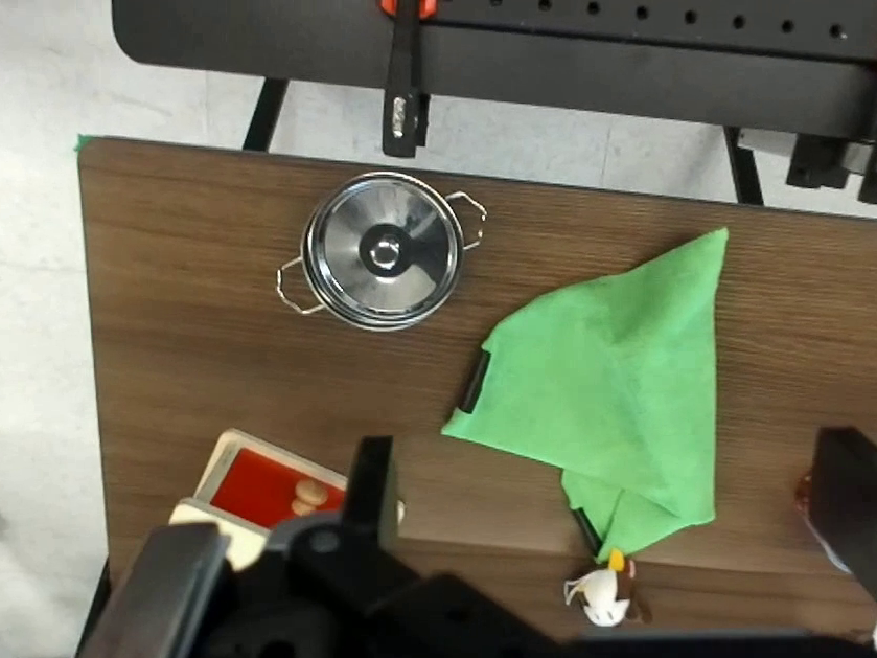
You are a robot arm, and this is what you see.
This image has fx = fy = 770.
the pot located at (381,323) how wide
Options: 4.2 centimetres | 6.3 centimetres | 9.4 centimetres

9.4 centimetres

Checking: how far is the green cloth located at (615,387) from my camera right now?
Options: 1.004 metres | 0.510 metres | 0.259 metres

0.510 metres

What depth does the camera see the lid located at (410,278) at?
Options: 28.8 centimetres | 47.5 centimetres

47.5 centimetres

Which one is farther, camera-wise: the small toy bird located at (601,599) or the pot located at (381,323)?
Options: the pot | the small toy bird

the small toy bird

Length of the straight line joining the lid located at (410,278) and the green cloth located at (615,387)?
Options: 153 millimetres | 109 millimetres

153 millimetres

